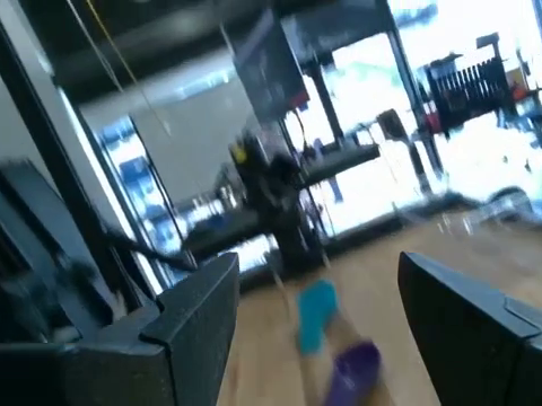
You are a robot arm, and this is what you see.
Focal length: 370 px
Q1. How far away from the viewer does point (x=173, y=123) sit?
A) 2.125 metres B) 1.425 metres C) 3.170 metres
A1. C

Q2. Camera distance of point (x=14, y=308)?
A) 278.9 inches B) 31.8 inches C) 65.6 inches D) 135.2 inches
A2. B

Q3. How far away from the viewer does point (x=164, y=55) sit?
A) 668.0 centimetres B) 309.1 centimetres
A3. B

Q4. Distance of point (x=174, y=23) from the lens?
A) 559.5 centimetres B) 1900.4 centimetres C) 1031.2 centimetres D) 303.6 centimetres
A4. D

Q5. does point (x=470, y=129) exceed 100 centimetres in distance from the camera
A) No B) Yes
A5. B

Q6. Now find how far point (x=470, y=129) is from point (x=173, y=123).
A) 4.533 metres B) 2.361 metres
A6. B

